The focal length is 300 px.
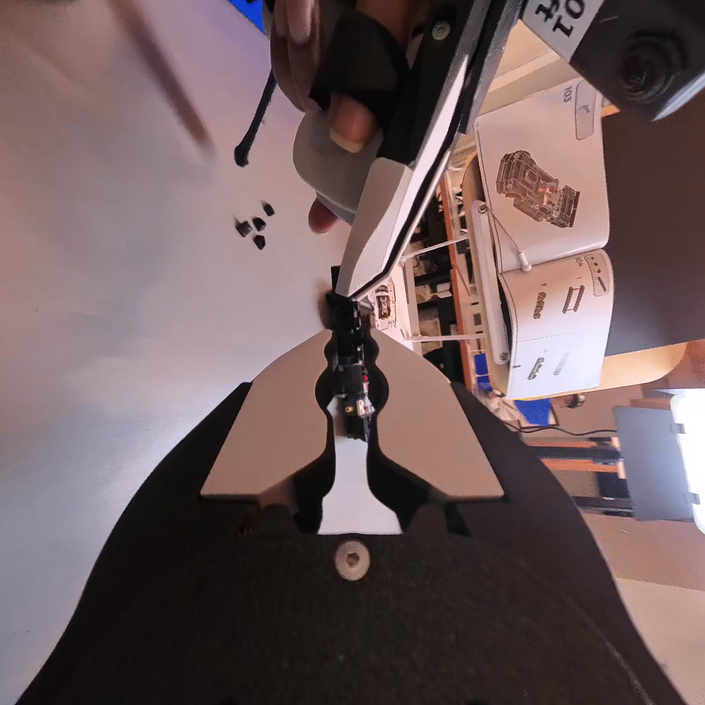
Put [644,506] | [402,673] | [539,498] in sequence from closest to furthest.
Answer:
[402,673] → [539,498] → [644,506]

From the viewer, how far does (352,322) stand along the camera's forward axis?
0.137 metres

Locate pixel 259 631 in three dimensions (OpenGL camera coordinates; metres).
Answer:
(-0.013, -0.040, -0.042)

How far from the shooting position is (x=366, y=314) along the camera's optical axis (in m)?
0.323

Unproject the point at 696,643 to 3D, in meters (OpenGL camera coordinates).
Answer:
(3.670, -3.109, -3.160)

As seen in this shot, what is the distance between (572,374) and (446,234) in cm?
164.8

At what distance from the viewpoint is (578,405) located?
9.198 ft

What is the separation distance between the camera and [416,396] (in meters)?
0.090

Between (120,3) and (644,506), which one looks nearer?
(120,3)

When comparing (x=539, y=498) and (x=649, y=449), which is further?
(x=649, y=449)

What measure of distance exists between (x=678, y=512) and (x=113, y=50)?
784 millimetres

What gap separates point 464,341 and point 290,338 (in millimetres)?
1536

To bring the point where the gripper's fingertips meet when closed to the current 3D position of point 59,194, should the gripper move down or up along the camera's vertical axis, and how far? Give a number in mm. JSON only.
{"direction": "up", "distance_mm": 58}

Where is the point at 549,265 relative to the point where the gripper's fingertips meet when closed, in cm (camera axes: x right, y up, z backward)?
(24.4, 9.9, -22.2)

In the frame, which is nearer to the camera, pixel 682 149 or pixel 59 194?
pixel 59 194

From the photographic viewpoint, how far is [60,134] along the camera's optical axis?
0.127 metres

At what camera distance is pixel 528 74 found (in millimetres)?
3685

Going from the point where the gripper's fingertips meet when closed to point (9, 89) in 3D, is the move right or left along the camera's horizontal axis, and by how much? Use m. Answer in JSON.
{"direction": "left", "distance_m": 0.133}

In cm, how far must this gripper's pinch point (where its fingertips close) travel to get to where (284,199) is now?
18.9

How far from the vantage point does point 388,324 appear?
444mm

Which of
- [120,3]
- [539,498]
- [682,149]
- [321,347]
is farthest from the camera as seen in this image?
[682,149]

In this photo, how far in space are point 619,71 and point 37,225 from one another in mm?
245

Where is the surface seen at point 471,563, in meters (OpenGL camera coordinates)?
(0.020, -0.035, -0.049)

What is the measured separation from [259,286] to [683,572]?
18.147 feet

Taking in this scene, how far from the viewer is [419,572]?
4.8 centimetres

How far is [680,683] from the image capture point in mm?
3167

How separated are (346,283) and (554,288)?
33.8 cm
